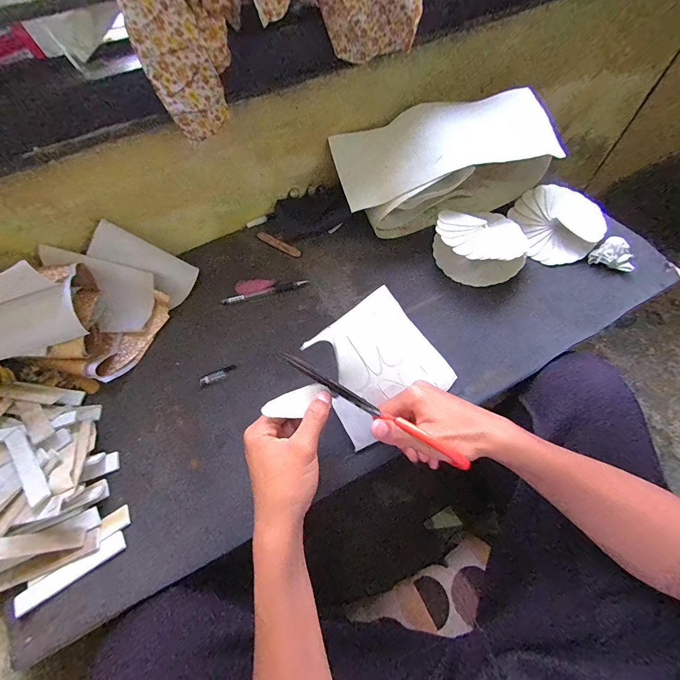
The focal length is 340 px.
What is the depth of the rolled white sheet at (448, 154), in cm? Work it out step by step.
Endpoints: (344, 197), (555, 127)
Real span ≈ 37.0 cm
Span in the image = √((555 - 344)² + (197 - 127)²) = 222 px
Distance = focal length × real span / span in the image = 340 × 37.0 / 222 = 56.7 cm
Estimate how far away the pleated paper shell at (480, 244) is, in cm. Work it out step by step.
Endpoints: (432, 246), (529, 246)
Real span ≈ 15.1 cm
Span in the image = 529 - 432 = 97 px
Distance = focal length × real span / span in the image = 340 × 15.1 / 97 = 52.9 cm
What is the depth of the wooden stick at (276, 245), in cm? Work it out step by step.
Endpoints: (257, 233), (301, 256)
Real span ≈ 8.5 cm
Span in the image = √((301 - 257)² + (256 - 233)²) = 50 px
Distance = focal length × real span / span in the image = 340 × 8.5 / 50 = 57.8 cm
